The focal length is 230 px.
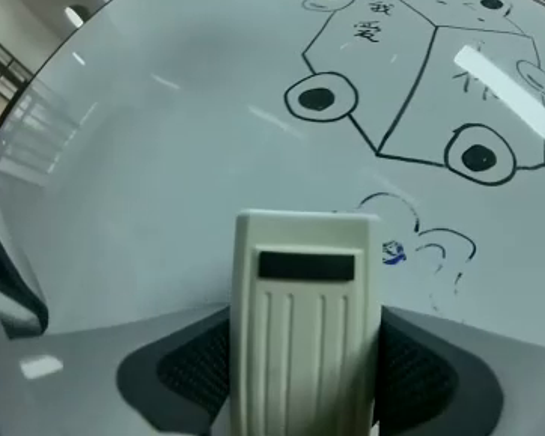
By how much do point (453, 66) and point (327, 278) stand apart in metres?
0.19

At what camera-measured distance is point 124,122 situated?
193mm

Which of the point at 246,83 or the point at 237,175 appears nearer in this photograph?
the point at 237,175

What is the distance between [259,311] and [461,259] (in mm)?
104

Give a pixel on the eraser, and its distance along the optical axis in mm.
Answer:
(301, 311), 71 mm

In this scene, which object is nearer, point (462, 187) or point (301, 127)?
point (462, 187)

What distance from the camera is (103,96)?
225mm

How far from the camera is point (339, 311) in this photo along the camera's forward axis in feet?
0.23

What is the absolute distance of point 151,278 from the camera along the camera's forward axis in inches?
5.44

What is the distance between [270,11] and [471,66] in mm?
214

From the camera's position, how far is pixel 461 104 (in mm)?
113

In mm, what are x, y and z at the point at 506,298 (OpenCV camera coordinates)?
(121, 47, 81)

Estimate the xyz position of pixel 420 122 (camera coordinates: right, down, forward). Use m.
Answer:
(0.094, -0.061, 0.119)

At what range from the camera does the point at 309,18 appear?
17.5 cm

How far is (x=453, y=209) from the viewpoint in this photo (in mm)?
101

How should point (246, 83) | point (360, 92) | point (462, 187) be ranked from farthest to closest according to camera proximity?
point (246, 83) → point (360, 92) → point (462, 187)

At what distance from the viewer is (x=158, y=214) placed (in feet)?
0.49

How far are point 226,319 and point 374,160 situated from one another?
0.11 meters
